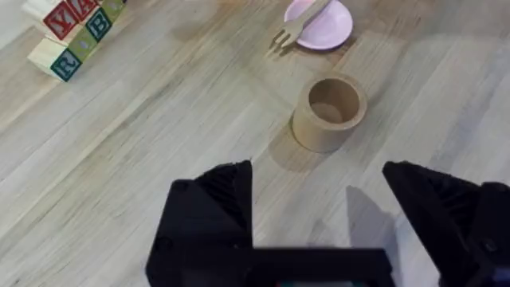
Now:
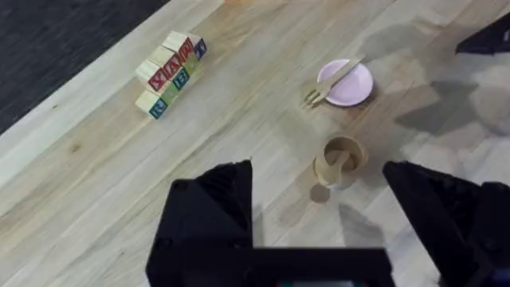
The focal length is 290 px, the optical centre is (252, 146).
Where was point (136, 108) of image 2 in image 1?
[32, 66]
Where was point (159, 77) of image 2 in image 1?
[63, 17]
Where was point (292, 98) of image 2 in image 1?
[254, 45]
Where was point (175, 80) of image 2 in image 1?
[90, 24]
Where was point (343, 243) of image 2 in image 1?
[339, 222]
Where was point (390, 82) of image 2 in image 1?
[371, 21]
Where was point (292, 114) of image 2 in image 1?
[256, 64]
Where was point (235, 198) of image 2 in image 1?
on the gripper
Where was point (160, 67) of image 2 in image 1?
[63, 1]
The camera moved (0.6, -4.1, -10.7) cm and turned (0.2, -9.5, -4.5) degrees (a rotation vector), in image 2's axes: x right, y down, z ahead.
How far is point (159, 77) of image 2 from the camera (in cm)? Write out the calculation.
In image 1: (63, 17)
Lens distortion: small
With the camera's turn undone = (63, 17) rotated by (-0.2, 9.5, 4.5) degrees = (135, 17)
Disparity in y = 17 - 77 = -60 px
Pixels from centre = 17 - 146 = -129 px
Depth = (focal length * move down - pixels from centre * move ahead) / disparity = (290 * (-4.1) - (-129) * (-10.7)) / (-60) = (-1189 - 1380.3) / (-60) = -2569.3 / (-60) = 42.8 cm
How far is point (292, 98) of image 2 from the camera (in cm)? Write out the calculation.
In image 1: (254, 45)
Lens distortion: small
With the camera's turn undone = (254, 45) rotated by (-0.2, 9.5, 4.5) degrees = (311, 47)
Disparity in y = 47 - 98 = -51 px
Pixels from centre = 47 - 146 = -99 px
Depth = (focal length * move down - pixels from centre * move ahead) / disparity = (290 * (-4.1) - (-99) * (-10.7)) / (-51) = (-1189 - 1059.3) / (-51) = -2248.3 / (-51) = 44.1 cm
